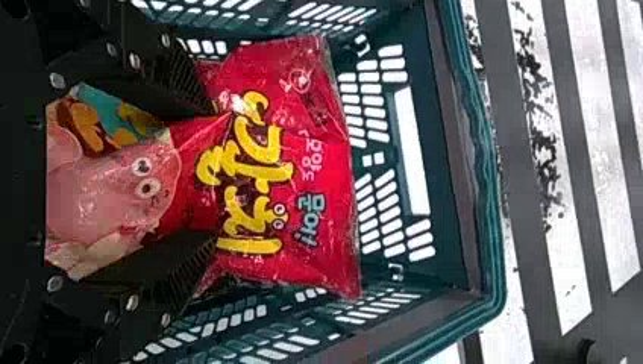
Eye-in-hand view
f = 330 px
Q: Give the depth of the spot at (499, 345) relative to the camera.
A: 1.62m
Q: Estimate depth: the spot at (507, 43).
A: 1.86m
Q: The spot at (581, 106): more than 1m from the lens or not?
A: yes
